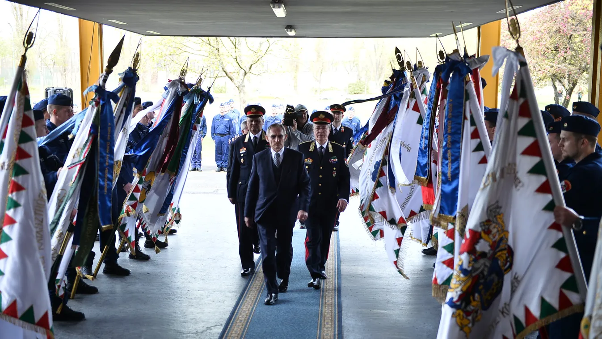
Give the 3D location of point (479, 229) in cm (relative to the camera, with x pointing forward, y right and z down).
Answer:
(277, 94, 31)

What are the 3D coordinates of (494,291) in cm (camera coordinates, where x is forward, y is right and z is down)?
(278, 102, 64)

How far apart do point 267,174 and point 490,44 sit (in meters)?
6.22

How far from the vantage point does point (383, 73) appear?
59.4 feet

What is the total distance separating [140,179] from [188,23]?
11.1ft

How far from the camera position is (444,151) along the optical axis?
137 inches

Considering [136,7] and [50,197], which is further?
[136,7]

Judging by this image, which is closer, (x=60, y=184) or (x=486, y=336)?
(x=486, y=336)

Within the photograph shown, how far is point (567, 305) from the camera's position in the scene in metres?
2.54

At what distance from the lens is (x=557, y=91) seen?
31.7 feet

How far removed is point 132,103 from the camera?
4484mm

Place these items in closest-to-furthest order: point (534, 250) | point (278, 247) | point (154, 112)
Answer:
point (534, 250) < point (278, 247) < point (154, 112)

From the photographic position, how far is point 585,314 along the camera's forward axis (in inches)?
84.6

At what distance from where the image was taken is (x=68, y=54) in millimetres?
9906

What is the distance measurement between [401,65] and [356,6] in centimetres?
147

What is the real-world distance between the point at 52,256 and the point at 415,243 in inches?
198

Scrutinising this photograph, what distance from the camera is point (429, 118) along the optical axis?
3967mm

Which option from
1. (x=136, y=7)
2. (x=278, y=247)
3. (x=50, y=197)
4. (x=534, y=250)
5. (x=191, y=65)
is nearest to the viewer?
(x=534, y=250)

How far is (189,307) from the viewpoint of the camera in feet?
16.1

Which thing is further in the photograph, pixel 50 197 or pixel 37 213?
pixel 50 197

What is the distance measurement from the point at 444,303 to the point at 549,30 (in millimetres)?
8031

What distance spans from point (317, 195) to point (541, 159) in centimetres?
304

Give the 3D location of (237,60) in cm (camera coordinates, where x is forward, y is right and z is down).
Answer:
(1769, -213, -367)
